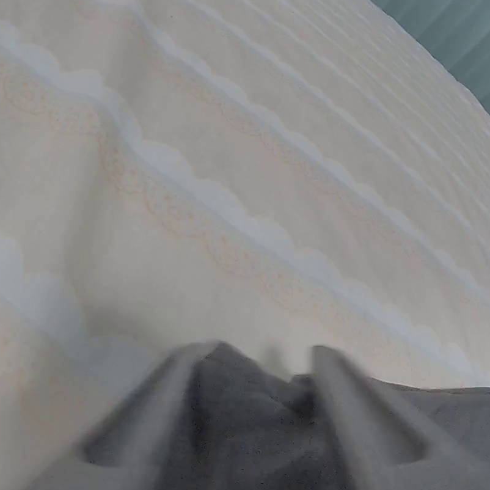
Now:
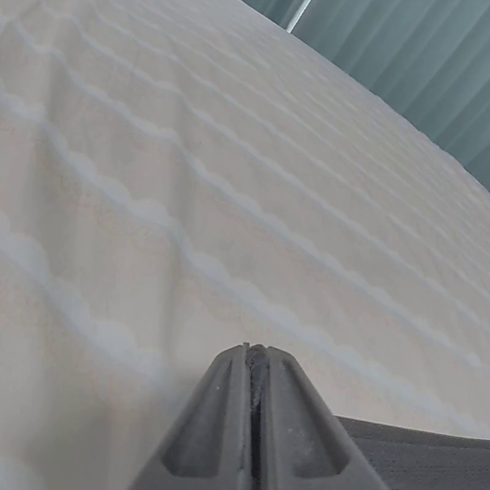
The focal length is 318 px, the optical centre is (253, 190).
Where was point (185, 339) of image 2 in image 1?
[111, 262]
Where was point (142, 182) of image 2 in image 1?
[79, 51]
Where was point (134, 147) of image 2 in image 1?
[77, 14]
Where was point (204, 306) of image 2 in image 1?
[149, 214]
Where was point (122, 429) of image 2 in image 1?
out of view
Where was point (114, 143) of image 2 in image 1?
[51, 10]
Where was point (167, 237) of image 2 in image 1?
[101, 116]
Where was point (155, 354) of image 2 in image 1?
[56, 284]
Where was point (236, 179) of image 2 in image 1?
[215, 60]
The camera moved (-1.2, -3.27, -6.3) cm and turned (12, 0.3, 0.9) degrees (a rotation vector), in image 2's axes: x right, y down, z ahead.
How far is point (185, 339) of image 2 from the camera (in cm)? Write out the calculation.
Match in image 1: (111, 262)
Lens distortion: too large to triangulate
Depth by eye: about 15.5 cm
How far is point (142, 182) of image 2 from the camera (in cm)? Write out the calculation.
Match in image 1: (79, 51)
Lens distortion: too large to triangulate
Depth by eye: about 21.4 cm
